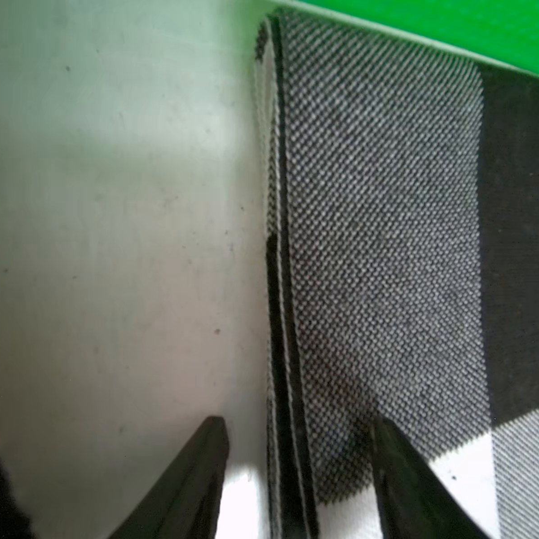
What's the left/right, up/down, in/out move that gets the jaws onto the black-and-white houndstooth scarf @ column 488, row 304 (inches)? right 2.8, up 1.0, forward 1.2
